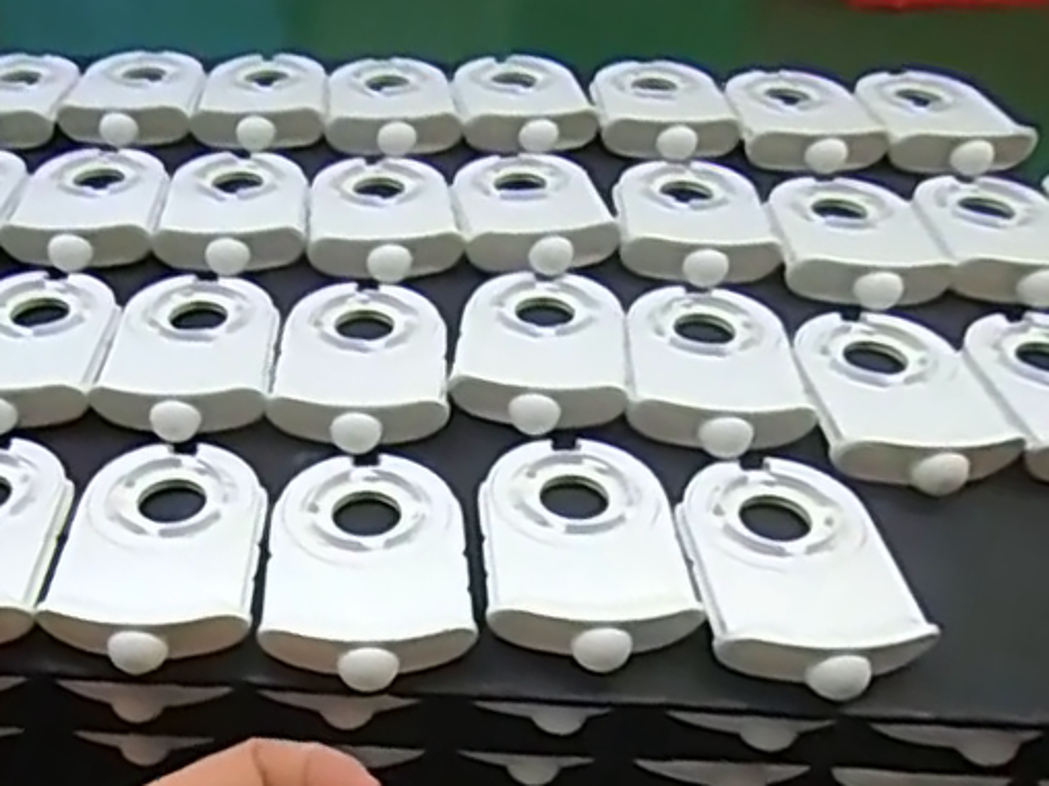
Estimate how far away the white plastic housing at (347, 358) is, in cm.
41.4
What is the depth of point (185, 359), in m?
0.410
